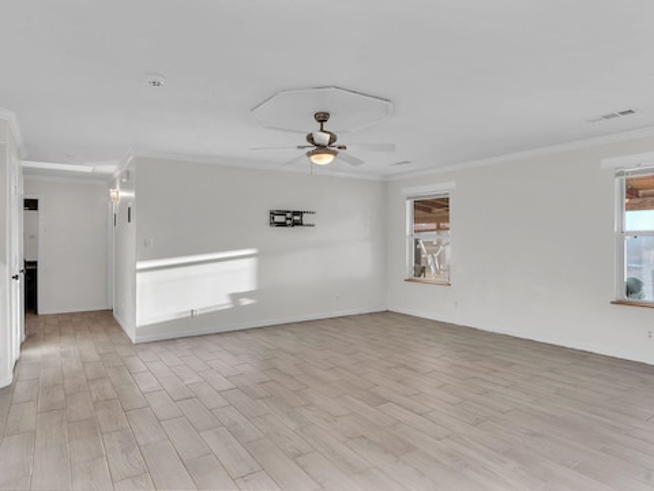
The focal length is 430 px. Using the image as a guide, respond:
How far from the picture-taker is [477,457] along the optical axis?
2.61 meters

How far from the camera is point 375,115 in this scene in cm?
384

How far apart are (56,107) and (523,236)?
5.46 m

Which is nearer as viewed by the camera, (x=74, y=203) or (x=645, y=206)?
(x=645, y=206)

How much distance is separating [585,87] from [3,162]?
4867 millimetres

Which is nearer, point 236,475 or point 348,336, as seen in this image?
point 236,475

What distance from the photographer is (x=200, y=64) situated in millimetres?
2765

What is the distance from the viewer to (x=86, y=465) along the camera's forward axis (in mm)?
2418

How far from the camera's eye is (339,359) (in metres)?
4.68

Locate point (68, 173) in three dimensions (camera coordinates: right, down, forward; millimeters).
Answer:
(-4314, -1193, 6920)

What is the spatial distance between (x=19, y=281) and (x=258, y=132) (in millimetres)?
3480

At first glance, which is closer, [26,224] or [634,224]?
[634,224]

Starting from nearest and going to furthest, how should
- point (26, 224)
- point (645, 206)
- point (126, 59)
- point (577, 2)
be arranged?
point (577, 2) → point (126, 59) → point (645, 206) → point (26, 224)

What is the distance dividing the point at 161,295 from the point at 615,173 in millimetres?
5559

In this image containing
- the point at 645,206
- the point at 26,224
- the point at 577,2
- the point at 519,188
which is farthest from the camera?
the point at 26,224

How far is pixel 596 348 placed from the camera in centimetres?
503

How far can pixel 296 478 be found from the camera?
2.35m

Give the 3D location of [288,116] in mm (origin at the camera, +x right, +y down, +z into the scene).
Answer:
(-355, -1154, 3810)

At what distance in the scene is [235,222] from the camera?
6112 millimetres

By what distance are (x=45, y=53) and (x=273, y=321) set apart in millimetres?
4653

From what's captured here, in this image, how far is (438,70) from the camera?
295 centimetres

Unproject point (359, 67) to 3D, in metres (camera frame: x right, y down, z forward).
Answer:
(0.21, -1.18, 2.85)

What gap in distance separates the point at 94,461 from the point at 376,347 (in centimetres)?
340
